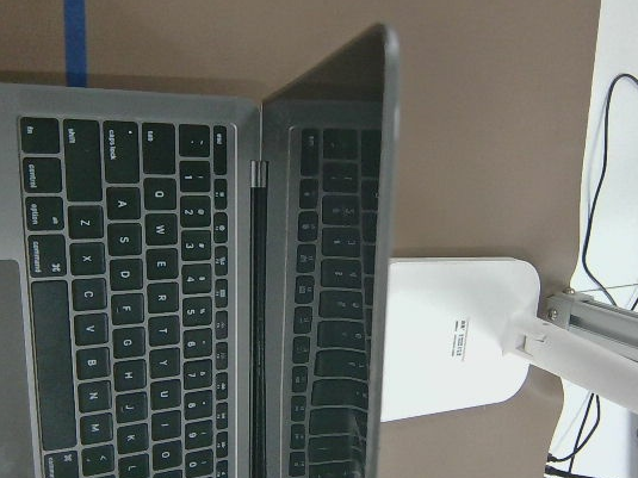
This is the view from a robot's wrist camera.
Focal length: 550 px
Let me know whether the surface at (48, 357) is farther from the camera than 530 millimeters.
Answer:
no
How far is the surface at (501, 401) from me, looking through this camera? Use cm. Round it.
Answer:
47 centimeters
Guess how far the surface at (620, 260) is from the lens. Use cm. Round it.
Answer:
69 centimeters
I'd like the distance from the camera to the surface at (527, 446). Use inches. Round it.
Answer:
20 inches
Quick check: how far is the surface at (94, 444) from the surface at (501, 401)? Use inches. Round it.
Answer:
13 inches
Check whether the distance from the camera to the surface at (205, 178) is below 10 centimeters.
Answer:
no
